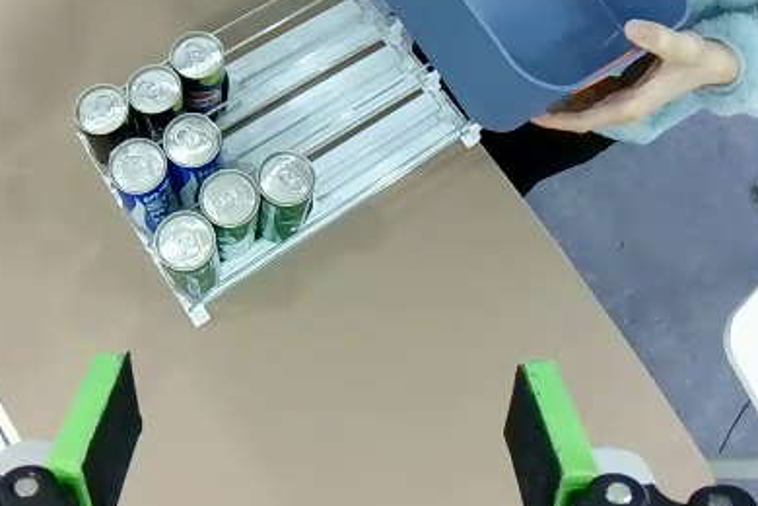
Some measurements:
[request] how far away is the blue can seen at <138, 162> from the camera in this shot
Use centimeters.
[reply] 59.4 cm.
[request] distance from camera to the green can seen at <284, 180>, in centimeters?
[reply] 60.3 cm.
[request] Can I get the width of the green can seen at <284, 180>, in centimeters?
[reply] 4.3 cm.
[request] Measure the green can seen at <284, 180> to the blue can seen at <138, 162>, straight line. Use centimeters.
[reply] 12.8 cm.
